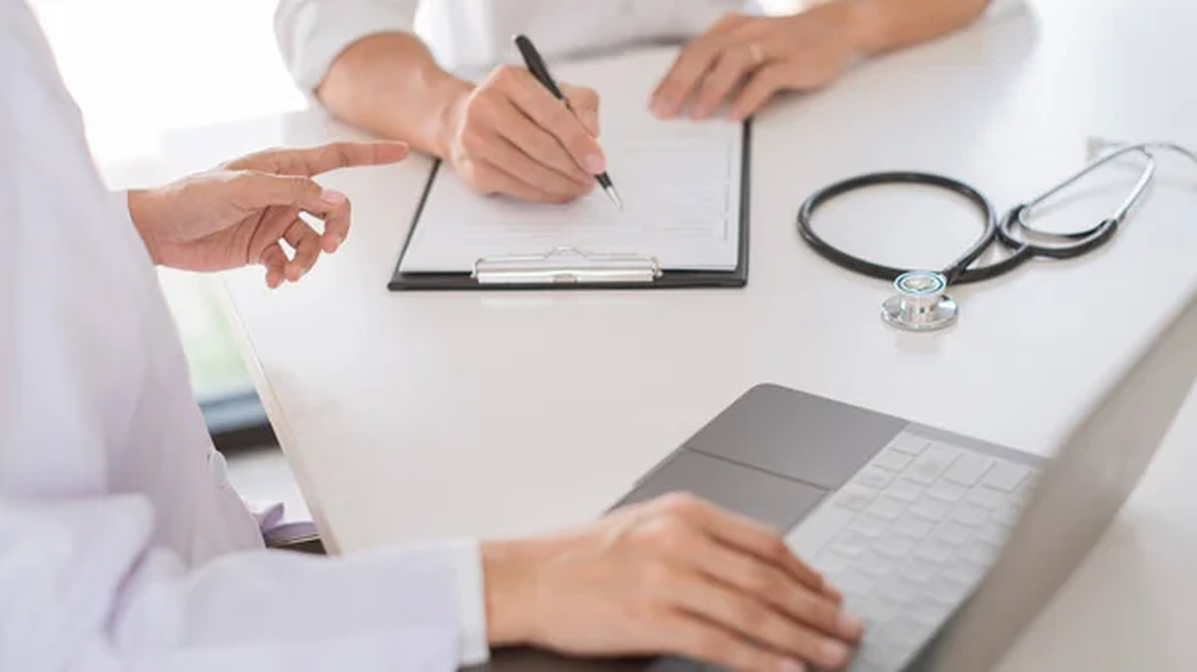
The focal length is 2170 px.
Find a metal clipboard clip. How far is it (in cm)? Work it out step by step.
Location: (565, 268)
Edges: (473, 270), (659, 268)
Size in pixels = sqrt((659 - 473)^2 + (270 - 268)^2) = 186 px
Actual size ≈ 11.3 cm
Distance from the camera = focal length * actual size / size in pixels = 2170 * 11.3 / 186 = 131.8 cm
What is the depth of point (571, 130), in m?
1.393
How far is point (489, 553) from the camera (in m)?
1.061
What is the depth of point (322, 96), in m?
1.591
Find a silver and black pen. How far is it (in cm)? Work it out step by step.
Location: (557, 94)
Edges: (519, 36), (621, 208)
Size in pixels = sqrt((621 - 519)^2 + (208 - 36)^2) = 200 px
Actual size ≈ 13.4 cm
Distance from the camera = focal length * actual size / size in pixels = 2170 * 13.4 / 200 = 145.4 cm
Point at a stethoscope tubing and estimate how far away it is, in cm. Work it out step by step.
Location: (974, 252)
Edges: (798, 216), (1102, 244)
Size in pixels = sqrt((1102 - 798)^2 + (244 - 216)^2) = 305 px
Actual size ≈ 18.3 cm
Distance from the camera = focal length * actual size / size in pixels = 2170 * 18.3 / 305 = 130.2 cm
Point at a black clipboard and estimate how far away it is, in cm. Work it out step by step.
Location: (579, 260)
Edges: (388, 284), (747, 244)
Size in pixels = sqrt((747 - 388)^2 + (284 - 244)^2) = 361 px
Actual size ≈ 21.9 cm
Distance from the camera = focal length * actual size / size in pixels = 2170 * 21.9 / 361 = 131.6 cm
